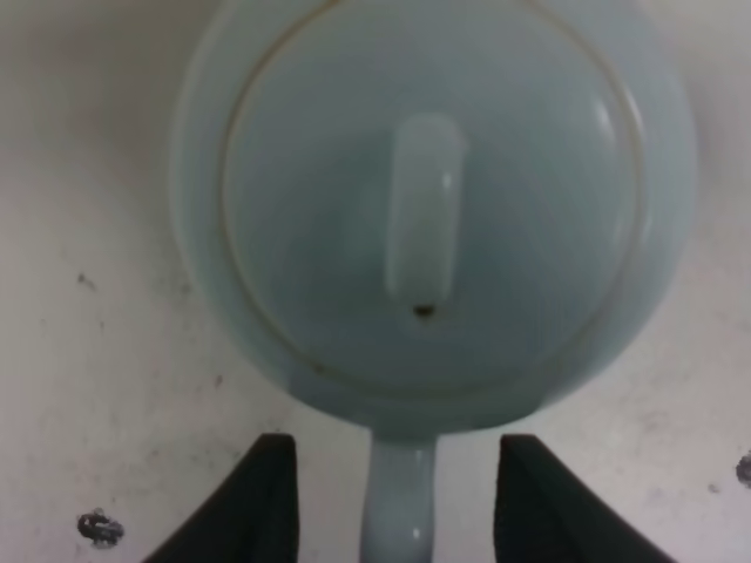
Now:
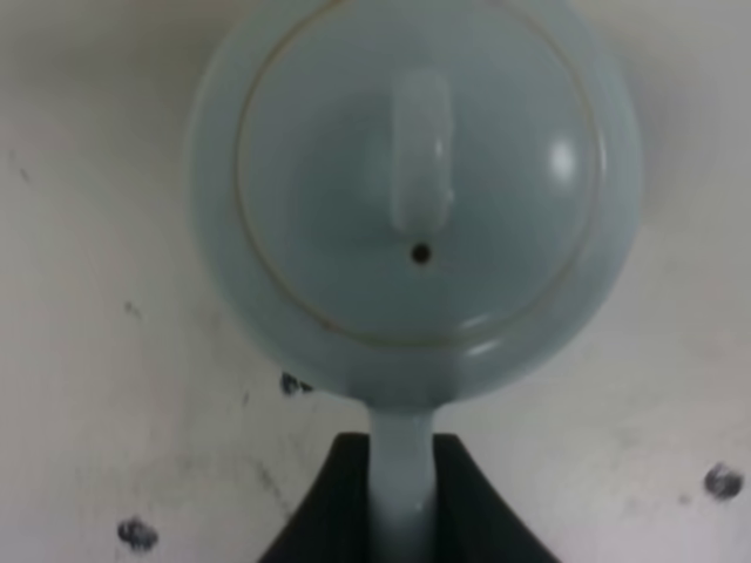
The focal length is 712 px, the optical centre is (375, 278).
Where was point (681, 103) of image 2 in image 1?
[720, 35]
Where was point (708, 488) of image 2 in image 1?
[739, 476]
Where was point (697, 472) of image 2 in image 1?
[726, 457]
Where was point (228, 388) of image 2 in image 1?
[197, 368]
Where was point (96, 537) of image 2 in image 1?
[55, 532]
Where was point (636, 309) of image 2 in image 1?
[662, 275]
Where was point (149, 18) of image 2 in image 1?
out of view
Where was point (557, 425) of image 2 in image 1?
[570, 406]
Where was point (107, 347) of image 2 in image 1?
[58, 323]
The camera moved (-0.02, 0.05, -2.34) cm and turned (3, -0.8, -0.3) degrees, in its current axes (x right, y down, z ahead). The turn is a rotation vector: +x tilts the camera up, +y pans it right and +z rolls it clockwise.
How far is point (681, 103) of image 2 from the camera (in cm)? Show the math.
Match in image 1: (720, 35)
Lens distortion: small
Corrected for the turn = (720, 35) rotated by (-3, 0.8, 0.3) degrees = (728, 76)
Parallax in x = 728 − 681 = 47 px
Pixels from centre = 728 − 375 = 353 px
Depth = (focal length × move right − pixels from centre × move ahead) ÷ parallax = (712 × (-0.02) − 353 × (-2.34)) ÷ 47 = (-14.24 − (-826.02)) ÷ 47 = 811.78 ÷ 47 = 17.3 cm
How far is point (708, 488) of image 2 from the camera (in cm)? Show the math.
Match in image 1: (739, 476)
Lens distortion: small
Corrected for the turn = (739, 476) rotated by (-3, 0.8, 0.3) degrees = (757, 520)
Parallax in x = 757 − 708 = 49 px
Pixels from centre = 757 − 375 = 382 px
Depth = (focal length × move right − pixels from centre × move ahead) ÷ parallax = (712 × (-0.02) − 382 × (-2.34)) ÷ 49 = (-14.24 − (-893.88)) ÷ 49 = 879.64 ÷ 49 = 18.0 cm
